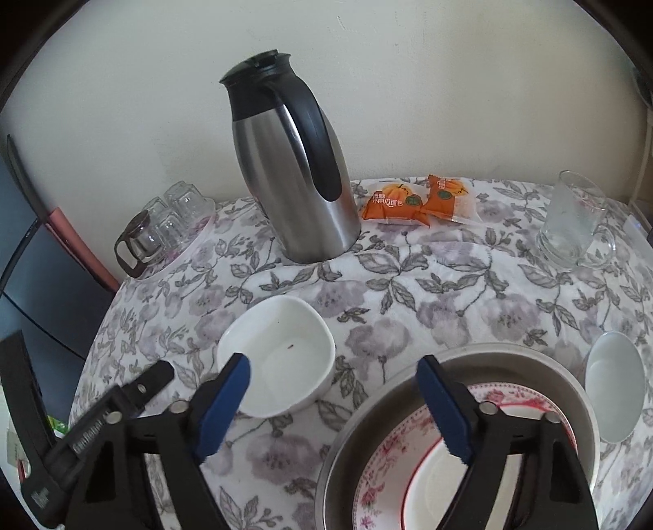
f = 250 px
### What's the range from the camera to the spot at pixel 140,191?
approximately 559mm

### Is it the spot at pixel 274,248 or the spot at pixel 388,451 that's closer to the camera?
the spot at pixel 388,451

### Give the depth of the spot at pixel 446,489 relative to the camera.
approximately 132mm

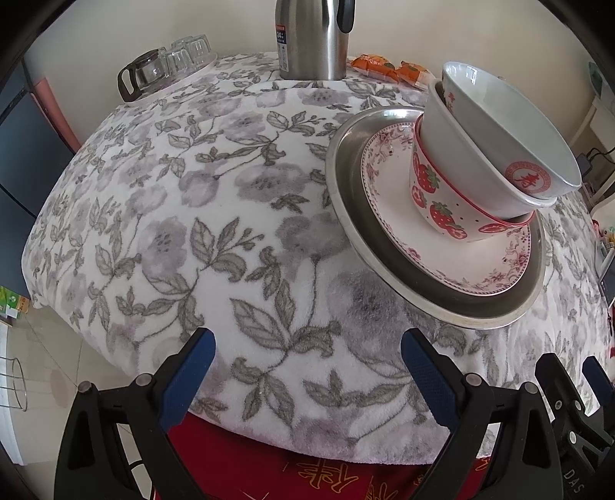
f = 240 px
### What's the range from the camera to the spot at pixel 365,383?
approximately 160mm

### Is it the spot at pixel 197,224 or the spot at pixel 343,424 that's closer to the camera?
the spot at pixel 343,424

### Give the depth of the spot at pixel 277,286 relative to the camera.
approximately 192mm

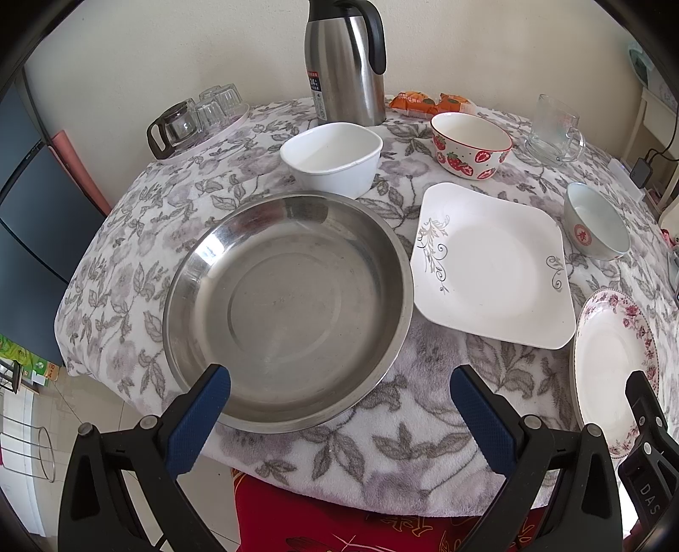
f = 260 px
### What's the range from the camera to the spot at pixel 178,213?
approximately 341mm

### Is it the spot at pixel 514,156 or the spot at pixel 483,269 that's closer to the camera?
the spot at pixel 483,269

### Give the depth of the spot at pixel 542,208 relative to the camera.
approximately 255mm

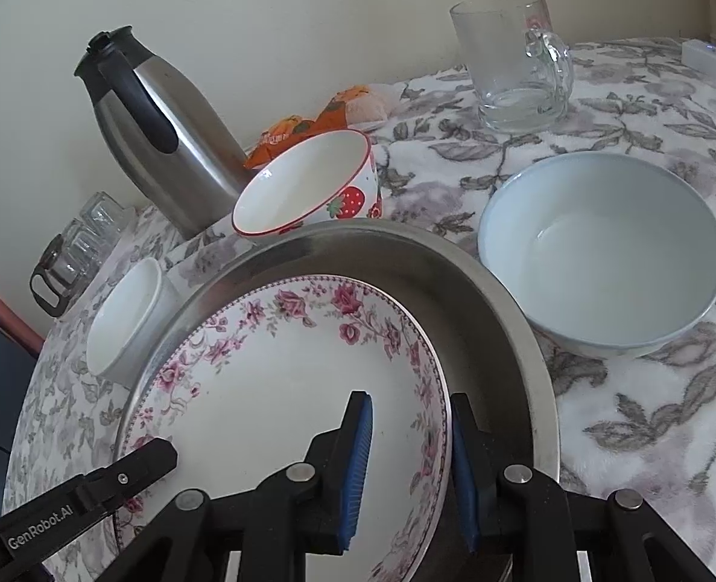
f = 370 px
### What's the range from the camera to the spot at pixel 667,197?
approximately 128mm

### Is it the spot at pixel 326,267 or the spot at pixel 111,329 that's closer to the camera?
the spot at pixel 326,267

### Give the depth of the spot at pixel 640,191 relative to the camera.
approximately 141mm

